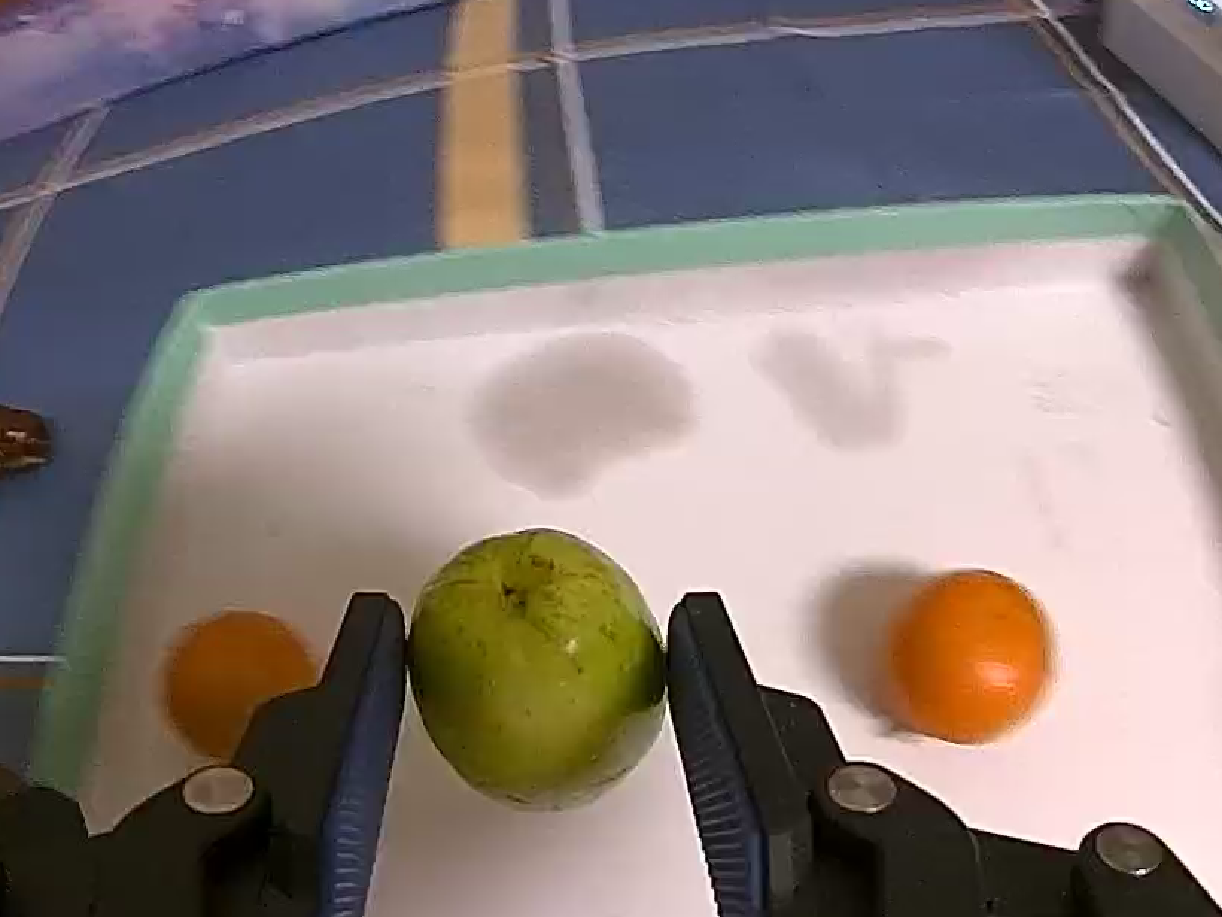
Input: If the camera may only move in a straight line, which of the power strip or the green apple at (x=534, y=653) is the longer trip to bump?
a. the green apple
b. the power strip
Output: b
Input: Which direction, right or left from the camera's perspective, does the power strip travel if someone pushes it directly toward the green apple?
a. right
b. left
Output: b
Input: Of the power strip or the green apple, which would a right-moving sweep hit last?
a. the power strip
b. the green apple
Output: a
